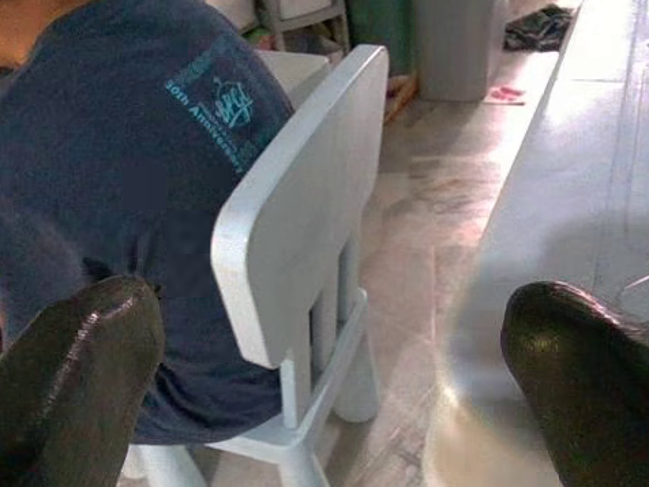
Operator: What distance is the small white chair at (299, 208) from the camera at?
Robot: 480 millimetres.
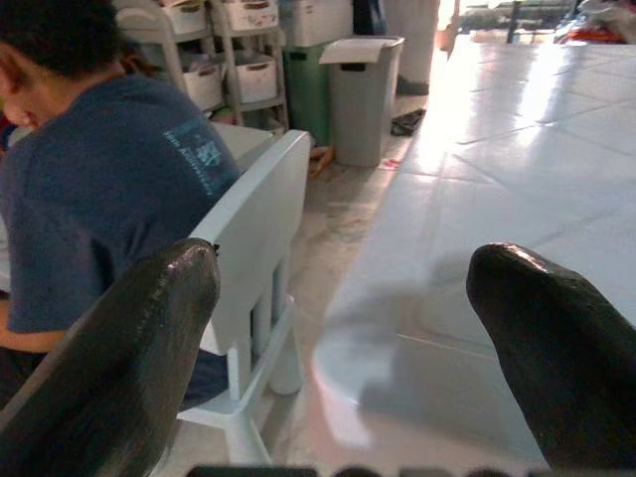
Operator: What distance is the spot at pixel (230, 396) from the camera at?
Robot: 632 millimetres.
